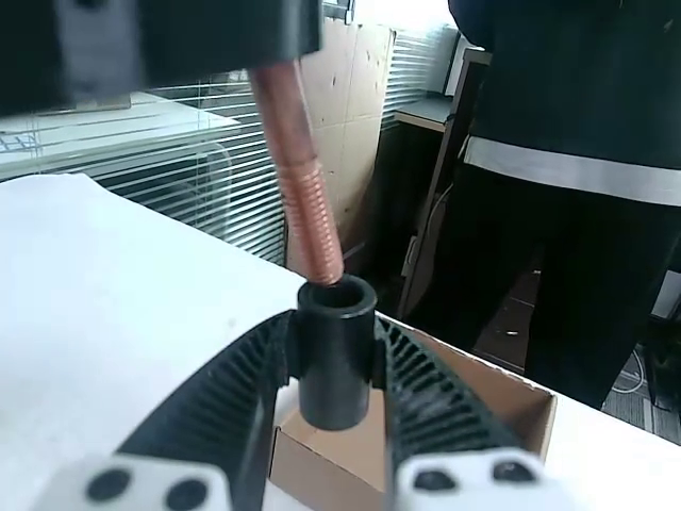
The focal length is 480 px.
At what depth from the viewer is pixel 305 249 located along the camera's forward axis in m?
0.109

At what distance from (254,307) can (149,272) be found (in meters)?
0.121

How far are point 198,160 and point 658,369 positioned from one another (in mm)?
1558

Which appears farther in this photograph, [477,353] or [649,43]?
[477,353]

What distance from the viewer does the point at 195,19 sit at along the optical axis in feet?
0.230

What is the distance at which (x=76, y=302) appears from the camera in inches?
17.20

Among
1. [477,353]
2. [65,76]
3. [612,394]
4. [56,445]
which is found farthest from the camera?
[612,394]

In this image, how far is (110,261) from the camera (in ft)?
1.654

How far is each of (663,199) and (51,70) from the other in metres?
0.800

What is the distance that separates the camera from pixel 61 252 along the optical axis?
1.649 ft

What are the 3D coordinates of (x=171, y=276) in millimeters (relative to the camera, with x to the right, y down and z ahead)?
(-186, 21, 500)

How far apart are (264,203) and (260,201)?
18 millimetres

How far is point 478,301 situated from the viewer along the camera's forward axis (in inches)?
36.98

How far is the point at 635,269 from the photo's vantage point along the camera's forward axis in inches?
30.04

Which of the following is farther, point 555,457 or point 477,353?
point 477,353

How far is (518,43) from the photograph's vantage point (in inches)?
28.95

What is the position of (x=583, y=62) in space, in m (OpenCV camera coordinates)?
(0.330, -0.274, 0.681)

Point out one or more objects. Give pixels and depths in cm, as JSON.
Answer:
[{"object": "bolt", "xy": [306, 192], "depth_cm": 10.0}, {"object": "cardboard box", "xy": [509, 394], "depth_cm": 37.5}, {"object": "black sleeve", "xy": [337, 357], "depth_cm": 12.2}]
